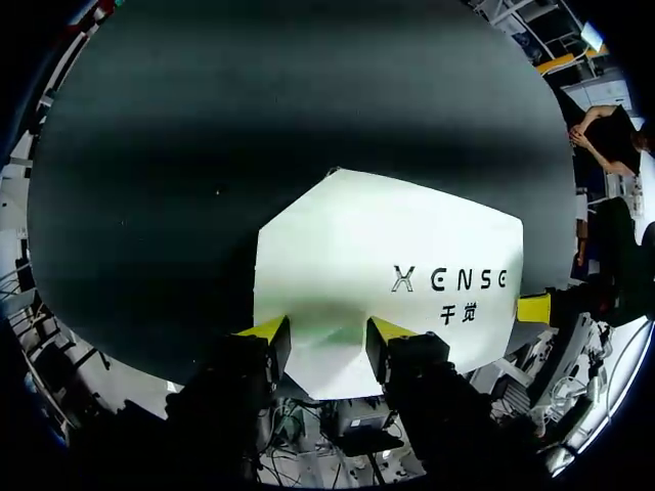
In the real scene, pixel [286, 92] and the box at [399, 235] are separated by 136 mm, point to point.
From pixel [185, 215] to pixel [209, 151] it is 50 mm.
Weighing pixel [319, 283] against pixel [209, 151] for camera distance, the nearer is pixel [319, 283].
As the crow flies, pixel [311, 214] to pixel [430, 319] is 101 mm.
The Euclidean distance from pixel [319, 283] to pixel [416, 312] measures 64 mm.
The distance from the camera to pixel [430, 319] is 125 mm.
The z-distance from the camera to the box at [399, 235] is 120 mm.
